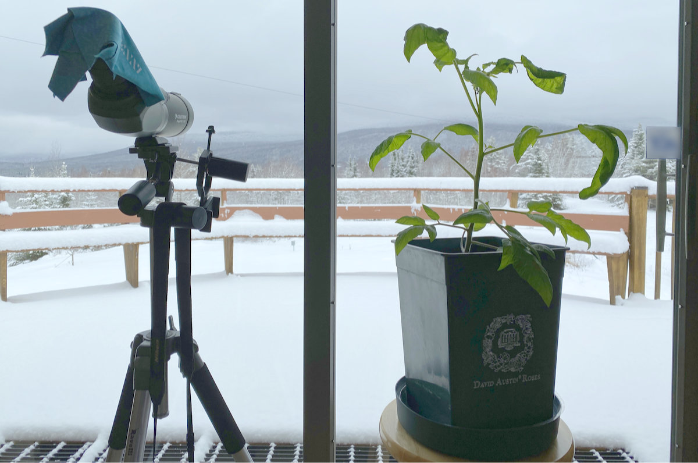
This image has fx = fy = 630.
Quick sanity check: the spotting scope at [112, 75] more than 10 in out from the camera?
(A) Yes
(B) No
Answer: A
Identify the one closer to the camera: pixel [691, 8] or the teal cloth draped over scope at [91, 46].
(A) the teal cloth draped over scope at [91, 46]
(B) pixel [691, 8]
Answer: A
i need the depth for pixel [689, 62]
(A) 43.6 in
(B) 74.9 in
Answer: A
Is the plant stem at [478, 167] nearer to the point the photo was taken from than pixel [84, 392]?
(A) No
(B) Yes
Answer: B
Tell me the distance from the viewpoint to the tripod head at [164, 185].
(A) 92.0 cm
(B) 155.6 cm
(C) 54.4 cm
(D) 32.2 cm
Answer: A
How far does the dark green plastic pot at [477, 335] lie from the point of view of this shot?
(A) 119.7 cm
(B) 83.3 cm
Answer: B
